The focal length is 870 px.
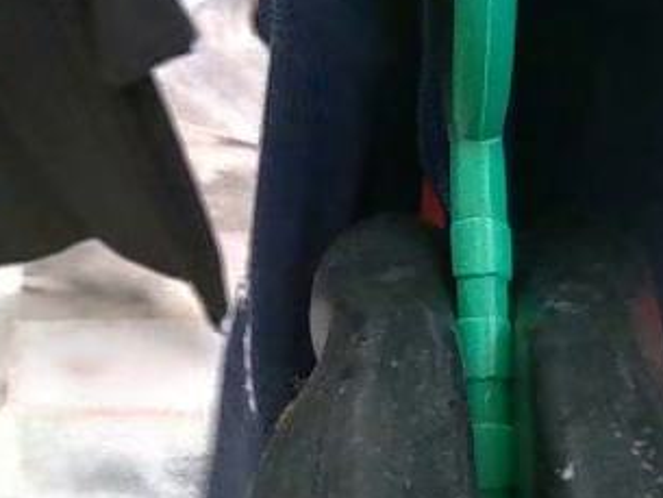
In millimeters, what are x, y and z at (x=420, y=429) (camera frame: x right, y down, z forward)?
(6, 13, 62)

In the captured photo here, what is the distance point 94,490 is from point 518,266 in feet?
2.88

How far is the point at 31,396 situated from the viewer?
951 mm

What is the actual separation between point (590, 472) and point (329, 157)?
0.06 m

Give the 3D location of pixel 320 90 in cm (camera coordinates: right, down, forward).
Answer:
(-0.1, -1.8, 9.9)

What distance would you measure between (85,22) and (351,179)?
22.10 inches

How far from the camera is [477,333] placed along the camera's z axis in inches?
2.95

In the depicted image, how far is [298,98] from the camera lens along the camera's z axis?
10.1 centimetres

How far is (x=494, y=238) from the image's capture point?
0.08 m

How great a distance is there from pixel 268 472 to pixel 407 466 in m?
0.01

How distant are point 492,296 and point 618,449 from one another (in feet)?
0.07

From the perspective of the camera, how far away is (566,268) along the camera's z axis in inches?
3.08

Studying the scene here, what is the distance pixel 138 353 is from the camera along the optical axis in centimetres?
98.0

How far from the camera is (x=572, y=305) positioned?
0.237 feet

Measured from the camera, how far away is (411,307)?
0.07 m

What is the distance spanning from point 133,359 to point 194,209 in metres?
0.24

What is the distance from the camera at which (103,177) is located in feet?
2.66

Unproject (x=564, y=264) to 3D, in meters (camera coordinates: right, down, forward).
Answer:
(0.022, 0.001, 0.079)
